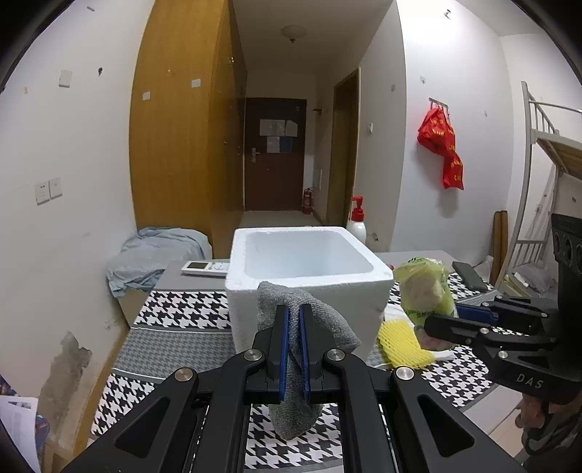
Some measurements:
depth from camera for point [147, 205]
Roughly 50.3 inches from the viewpoint.
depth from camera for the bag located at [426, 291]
Roughly 5.4 inches from the viewpoint.
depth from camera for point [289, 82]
Roughly 119.2 inches from the viewpoint.
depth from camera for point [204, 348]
Roughly 12.4 inches from the viewpoint.
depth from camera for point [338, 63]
Roughly 81.8 inches from the viewpoint.
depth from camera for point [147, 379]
Roughly 9.3 inches from the viewpoint.
